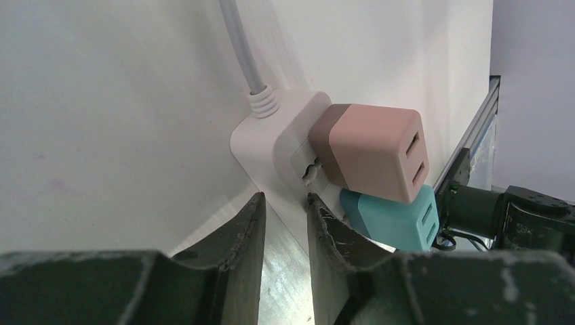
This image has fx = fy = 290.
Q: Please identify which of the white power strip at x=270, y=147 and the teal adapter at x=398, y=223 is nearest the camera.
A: The white power strip.
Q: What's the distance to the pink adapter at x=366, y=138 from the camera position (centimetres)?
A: About 12 cm.
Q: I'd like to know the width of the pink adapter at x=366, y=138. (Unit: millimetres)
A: About 53 mm.
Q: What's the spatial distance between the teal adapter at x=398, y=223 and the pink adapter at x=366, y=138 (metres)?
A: About 0.06 m.
